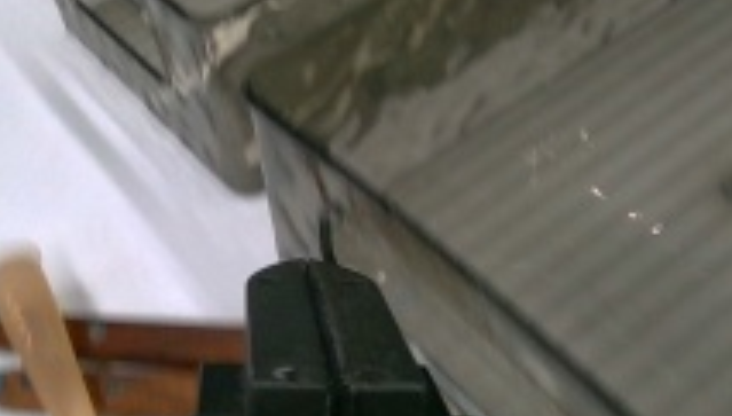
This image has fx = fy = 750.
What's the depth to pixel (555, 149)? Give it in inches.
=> 10.9
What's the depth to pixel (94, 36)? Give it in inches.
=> 11.9
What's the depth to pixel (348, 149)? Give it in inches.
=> 9.4
